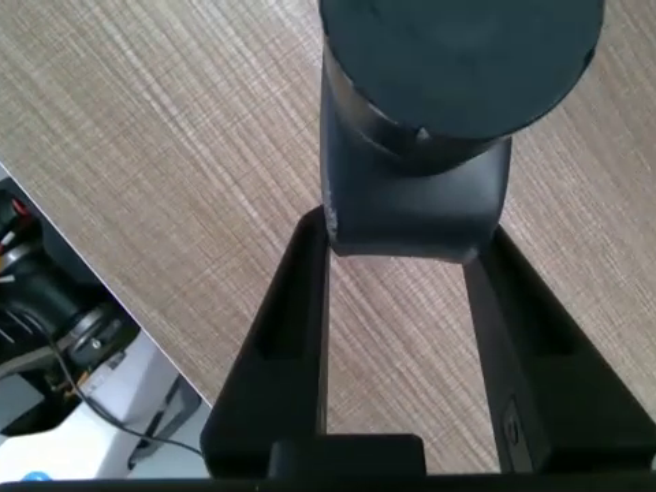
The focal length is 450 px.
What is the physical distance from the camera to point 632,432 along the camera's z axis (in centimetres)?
6.5

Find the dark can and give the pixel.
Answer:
(458, 55)

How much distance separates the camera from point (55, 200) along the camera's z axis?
0.570ft

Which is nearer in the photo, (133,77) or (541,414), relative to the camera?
(541,414)

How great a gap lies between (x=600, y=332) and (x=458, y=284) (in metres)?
0.066

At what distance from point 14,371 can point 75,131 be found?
667mm

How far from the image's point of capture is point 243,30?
0.176 meters

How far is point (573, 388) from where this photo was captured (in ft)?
0.239

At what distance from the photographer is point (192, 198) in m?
0.178

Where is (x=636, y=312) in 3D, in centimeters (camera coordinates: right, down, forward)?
(13.3, 2.9, 18.5)

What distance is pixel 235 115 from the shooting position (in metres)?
0.178

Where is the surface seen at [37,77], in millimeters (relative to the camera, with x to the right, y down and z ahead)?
(-107, -63, 172)

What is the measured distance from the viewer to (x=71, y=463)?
70.9cm

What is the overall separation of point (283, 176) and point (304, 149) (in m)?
0.014

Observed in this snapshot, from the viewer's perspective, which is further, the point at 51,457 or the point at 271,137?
the point at 51,457

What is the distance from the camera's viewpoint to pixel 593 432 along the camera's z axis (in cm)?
6.6

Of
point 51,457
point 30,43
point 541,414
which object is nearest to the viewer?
point 541,414

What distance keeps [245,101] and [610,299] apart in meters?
0.173
